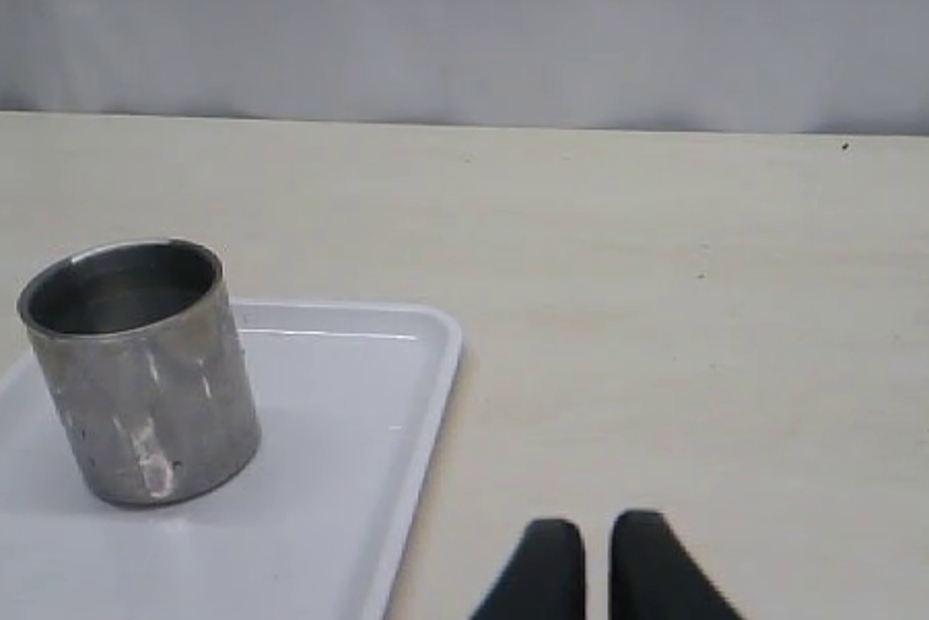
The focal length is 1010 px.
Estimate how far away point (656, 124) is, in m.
0.70
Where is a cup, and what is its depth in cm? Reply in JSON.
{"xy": [171, 326], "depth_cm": 36.4}
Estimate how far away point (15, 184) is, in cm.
64.0
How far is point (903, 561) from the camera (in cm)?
36.8
